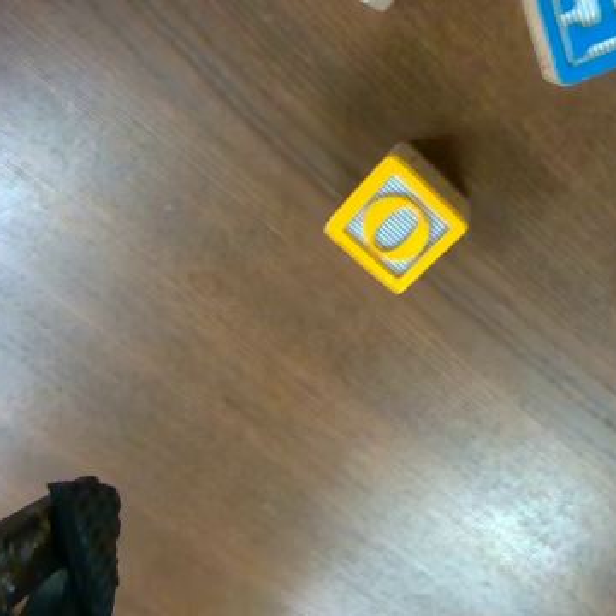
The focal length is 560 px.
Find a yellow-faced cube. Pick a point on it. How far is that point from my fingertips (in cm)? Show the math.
Where the fingertips would meet: at (384, 505), depth ≈ 9.5 cm
Yellow-faced cube: at (396, 225), depth ≈ 15.9 cm
Forward = object depth − fingertip depth = 15.9 − 9.5 = 6.4 cm
Right of the fingertips ≈ 0.3 cm
Down from the fingertips ≈ -5.8 cm
Straight-line distance = √(forward² + right² + down²) = √(6.4² + 0.3² + (-5.8)²) = 8.6 cm
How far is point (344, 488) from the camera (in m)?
0.24
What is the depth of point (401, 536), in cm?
24.9
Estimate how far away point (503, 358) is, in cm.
20.5
